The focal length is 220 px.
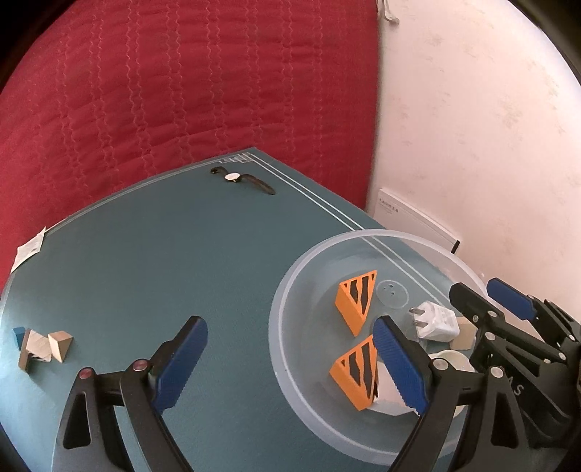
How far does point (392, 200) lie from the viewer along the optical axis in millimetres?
814

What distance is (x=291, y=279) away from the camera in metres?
0.184

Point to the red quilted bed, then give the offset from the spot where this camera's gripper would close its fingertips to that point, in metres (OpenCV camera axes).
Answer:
[163,91], offset (-0.296, -0.414, 0.220)

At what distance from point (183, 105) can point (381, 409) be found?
2.062ft

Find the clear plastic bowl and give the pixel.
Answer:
(287, 276)

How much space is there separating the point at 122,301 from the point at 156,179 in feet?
1.142

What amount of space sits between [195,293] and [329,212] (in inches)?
8.51

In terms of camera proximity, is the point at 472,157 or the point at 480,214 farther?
the point at 480,214

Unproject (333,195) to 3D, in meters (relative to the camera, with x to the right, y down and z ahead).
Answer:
(0.069, -0.099, 0.358)

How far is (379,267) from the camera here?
235 millimetres

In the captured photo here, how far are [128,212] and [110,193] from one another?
0.603 feet

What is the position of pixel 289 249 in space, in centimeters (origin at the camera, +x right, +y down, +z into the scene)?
(-0.2, -0.7, 26.5)

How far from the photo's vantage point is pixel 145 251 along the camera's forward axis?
25.8cm

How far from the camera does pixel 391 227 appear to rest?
2.857 ft

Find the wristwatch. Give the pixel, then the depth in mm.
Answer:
(232, 177), 395 mm

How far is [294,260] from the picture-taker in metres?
0.251

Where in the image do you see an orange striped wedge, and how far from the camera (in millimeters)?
(356,301), 170 millimeters

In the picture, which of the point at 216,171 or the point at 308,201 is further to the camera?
the point at 216,171

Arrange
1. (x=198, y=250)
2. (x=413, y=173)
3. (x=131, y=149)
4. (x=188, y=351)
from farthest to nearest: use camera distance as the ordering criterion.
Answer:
(x=413, y=173)
(x=131, y=149)
(x=198, y=250)
(x=188, y=351)

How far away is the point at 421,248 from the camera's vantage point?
0.226 meters

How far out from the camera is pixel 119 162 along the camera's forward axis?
1.273ft

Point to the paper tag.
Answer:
(31, 249)
